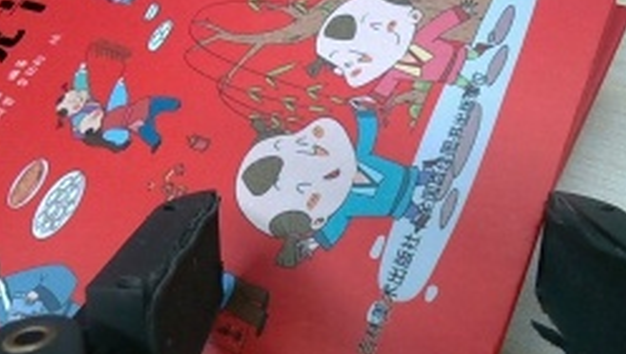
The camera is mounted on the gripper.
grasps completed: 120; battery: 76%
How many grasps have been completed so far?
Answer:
120 grasps have been completed.
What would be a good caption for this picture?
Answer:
Black gripper fingers reach over an illustrated cover with cartoon children on it.
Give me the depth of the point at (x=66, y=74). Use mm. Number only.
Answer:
148
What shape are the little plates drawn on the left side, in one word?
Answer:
Oval
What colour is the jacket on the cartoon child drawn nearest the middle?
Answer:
The child's jacket is blue.
